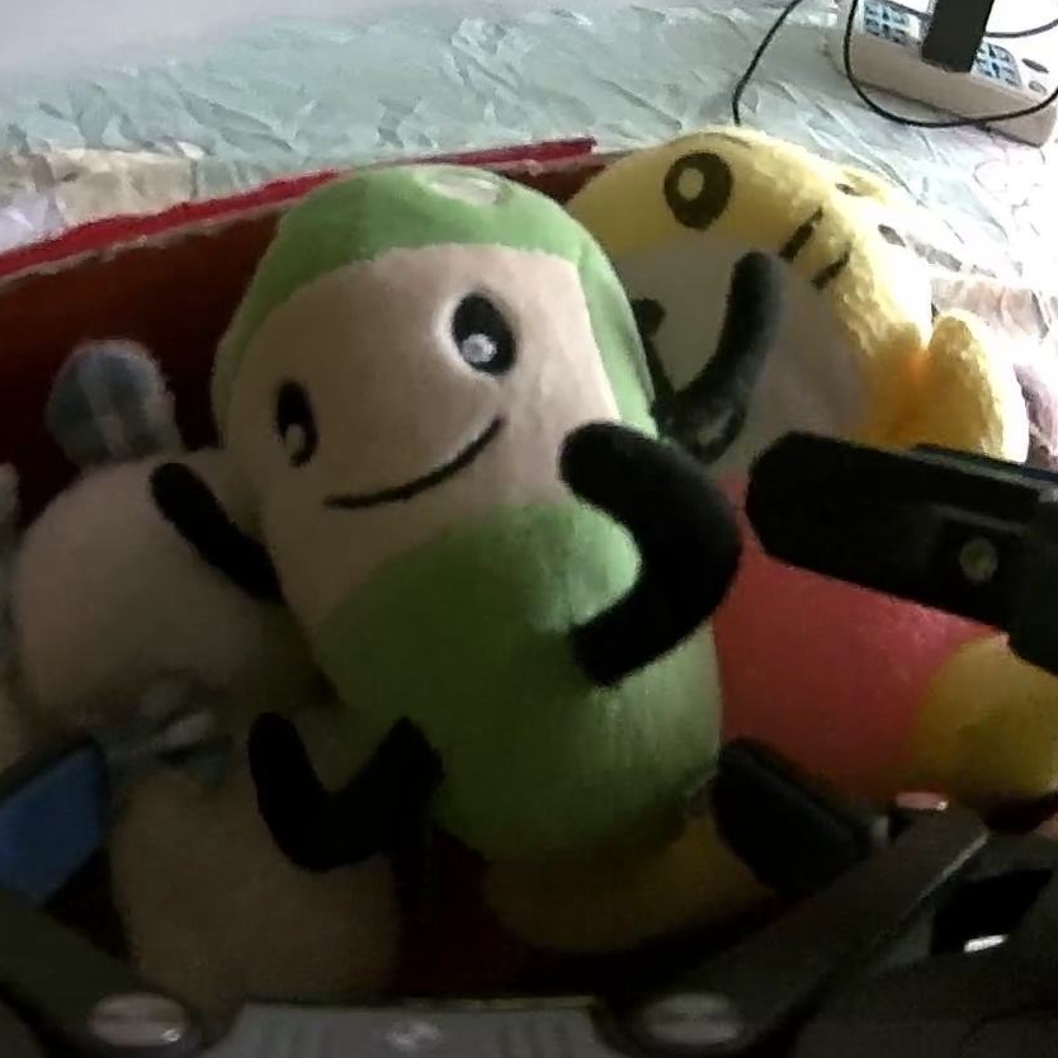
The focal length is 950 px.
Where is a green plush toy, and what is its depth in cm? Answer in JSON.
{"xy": [500, 567], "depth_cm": 13.6}
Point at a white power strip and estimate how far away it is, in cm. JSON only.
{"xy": [1007, 80], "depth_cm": 49.3}
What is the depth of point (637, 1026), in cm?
5.9
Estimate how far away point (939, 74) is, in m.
0.498
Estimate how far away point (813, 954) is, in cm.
6.6
